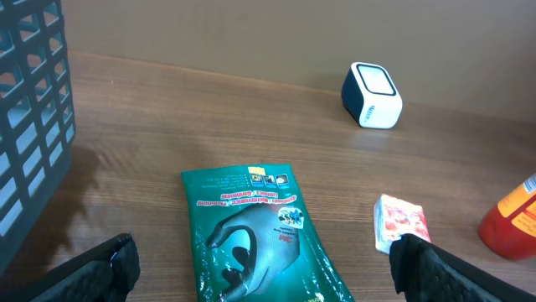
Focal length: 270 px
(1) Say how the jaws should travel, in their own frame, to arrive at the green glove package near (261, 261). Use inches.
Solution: left: 0.3 / down: 4.9 / forward: 4.2
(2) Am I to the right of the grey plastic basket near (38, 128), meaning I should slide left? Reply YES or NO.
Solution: YES
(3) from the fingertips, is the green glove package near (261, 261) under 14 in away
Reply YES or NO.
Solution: YES
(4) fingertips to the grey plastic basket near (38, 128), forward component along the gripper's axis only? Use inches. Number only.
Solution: 5.0
